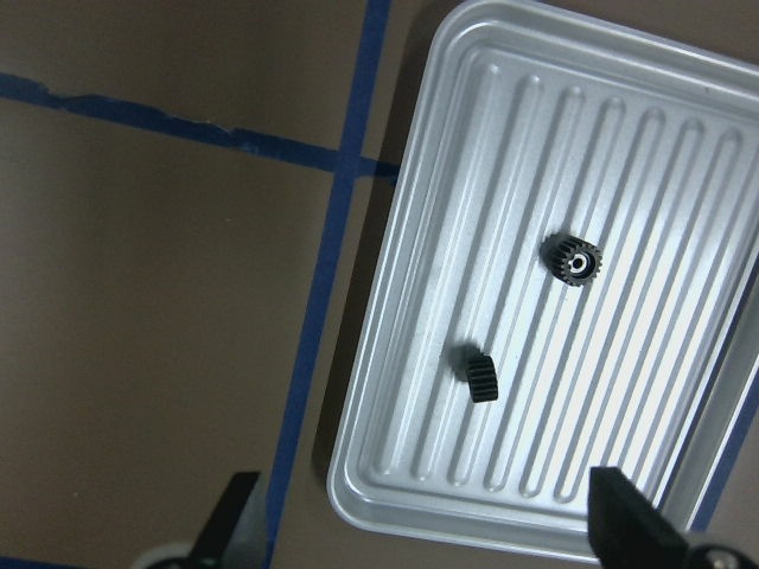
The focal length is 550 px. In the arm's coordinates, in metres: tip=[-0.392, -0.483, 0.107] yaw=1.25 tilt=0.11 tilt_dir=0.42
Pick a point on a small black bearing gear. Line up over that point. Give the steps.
Small black bearing gear: pixel (573, 260)
Spot straight below the gripper: (389, 358)
Offset right in the picture: about 0.085 m
Offset up in the picture: about 0.047 m
Picture right, in the arm's axes = (cos(yaw), sin(yaw)) = (cos(1.25), sin(1.25)) = (0.315, 0.949)
Picture up, in the arm's axes = (-sin(yaw), cos(yaw)) = (-0.949, 0.315)
Move = offset right * picture right + offset up * picture up = 0.085 * (0.315, 0.949) + 0.047 * (-0.949, 0.315) = (-0.018, 0.095) m
New position = tip + move = (-0.392, -0.483) + (-0.018, 0.095) = (-0.410, -0.388) m
Length of the move = sqrt((-0.018)^2 + 0.095^2) = 0.097 m
Already lined up (within 0.02 m)? 0.097 >= 0.02, so no
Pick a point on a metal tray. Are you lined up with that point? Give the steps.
Metal tray: pixel (610, 135)
Spot straight below the gripper: (389, 358)
Offset right in the picture: about 0.103 m
Offset up in the picture: about 0.104 m
Picture right, in the arm's axes = (cos(yaw), sin(yaw)) = (cos(1.25), sin(1.25)) = (0.315, 0.949)
Picture up, in the arm's axes = (-sin(yaw), cos(yaw)) = (-0.949, 0.315)
Move = offset right * picture right + offset up * picture up = 0.103 * (0.315, 0.949) + 0.104 * (-0.949, 0.315) = (-0.066, 0.131) m
New position = tip + move = (-0.392, -0.483) + (-0.066, 0.131) = (-0.458, -0.352) m
Length of the move = sqrt((-0.066)^2 + 0.131^2) = 0.147 m
Lined up (within 0.02 m)? 0.147 >= 0.02, so no
